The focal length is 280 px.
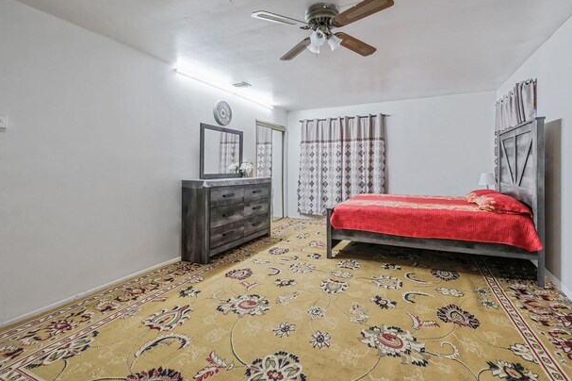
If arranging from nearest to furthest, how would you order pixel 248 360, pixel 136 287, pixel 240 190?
pixel 248 360 → pixel 136 287 → pixel 240 190

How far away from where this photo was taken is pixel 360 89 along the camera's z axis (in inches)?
187

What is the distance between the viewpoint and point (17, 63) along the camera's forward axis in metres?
2.22

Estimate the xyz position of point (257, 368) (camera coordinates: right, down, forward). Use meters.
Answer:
(-0.16, 1.01, 1.62)

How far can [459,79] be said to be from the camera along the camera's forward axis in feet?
14.0

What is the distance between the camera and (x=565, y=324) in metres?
2.03

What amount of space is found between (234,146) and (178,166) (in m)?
1.18

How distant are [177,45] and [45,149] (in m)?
1.60

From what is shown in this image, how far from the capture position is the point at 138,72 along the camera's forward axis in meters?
3.14

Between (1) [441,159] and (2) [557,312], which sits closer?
(2) [557,312]

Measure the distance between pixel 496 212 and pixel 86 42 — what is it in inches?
170

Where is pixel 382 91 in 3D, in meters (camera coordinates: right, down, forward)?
(1.67, -1.72, 4.94)

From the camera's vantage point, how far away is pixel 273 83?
4.47 meters

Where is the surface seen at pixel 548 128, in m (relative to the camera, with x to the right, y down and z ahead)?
(2.72, -0.64, 2.91)

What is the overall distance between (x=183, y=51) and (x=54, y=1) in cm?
116

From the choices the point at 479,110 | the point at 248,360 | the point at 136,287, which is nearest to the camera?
the point at 248,360

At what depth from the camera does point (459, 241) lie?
3021 millimetres

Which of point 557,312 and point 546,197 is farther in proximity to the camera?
point 546,197

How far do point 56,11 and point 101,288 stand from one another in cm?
246

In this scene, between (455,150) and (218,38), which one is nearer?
(218,38)

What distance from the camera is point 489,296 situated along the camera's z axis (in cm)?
251

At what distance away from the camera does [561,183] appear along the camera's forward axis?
2.65 meters

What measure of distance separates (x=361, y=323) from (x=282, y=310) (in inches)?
24.3
